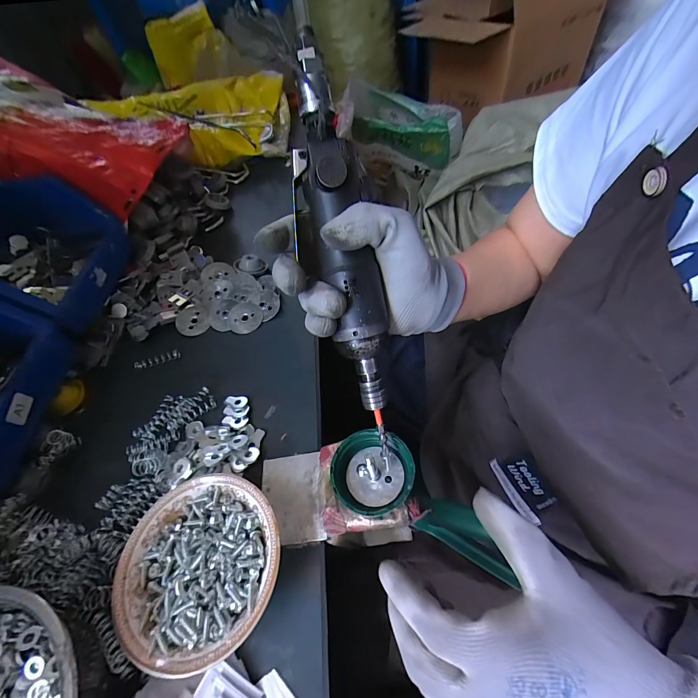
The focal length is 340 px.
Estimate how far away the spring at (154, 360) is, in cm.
41.9
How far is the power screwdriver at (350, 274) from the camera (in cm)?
22.5
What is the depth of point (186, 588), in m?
0.24
